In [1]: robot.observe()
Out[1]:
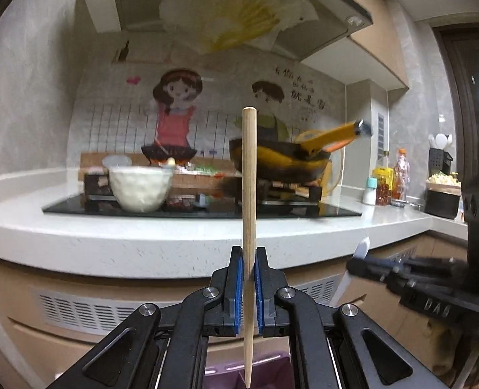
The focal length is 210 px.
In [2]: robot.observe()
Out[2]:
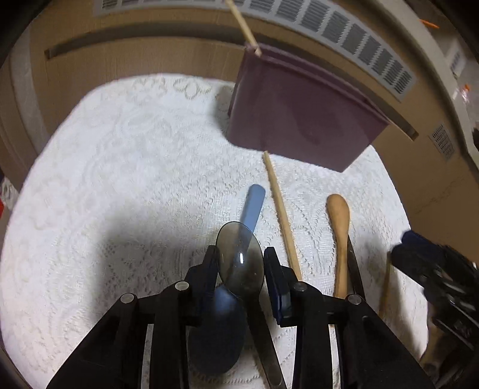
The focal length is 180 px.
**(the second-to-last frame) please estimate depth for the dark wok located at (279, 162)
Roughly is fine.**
48 centimetres

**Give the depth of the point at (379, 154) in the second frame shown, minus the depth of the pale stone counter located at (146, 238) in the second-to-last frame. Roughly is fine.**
16 centimetres

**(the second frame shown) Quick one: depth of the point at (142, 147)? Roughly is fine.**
16 centimetres

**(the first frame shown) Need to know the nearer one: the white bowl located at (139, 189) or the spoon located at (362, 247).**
the spoon

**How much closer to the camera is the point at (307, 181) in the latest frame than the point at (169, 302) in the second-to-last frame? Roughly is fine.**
5 centimetres

